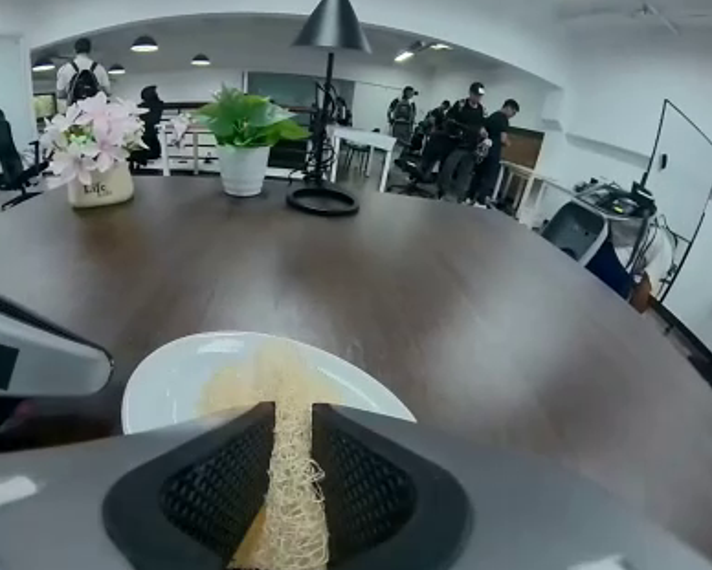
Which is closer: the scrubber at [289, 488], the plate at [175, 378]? the scrubber
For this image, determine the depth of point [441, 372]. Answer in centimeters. 21.6 cm
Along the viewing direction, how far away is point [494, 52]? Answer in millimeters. 2933 mm
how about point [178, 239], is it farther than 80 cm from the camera no
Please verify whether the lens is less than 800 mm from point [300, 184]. yes
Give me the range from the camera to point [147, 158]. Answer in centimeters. 236.5 cm
